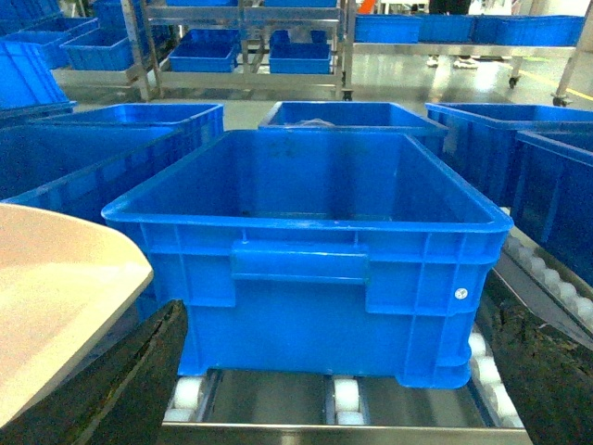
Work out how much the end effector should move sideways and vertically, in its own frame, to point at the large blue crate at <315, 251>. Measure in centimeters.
Left by 0.3 centimeters, down by 7.8 centimeters.

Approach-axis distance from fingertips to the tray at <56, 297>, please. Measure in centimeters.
Roughly 11.9 centimeters.

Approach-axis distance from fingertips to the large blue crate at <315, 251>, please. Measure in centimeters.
Roughly 14.9 centimeters.

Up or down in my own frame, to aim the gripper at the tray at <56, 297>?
Down.

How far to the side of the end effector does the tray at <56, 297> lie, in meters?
Left by 0.183 meters.

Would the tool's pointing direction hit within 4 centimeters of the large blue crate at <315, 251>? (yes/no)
No.

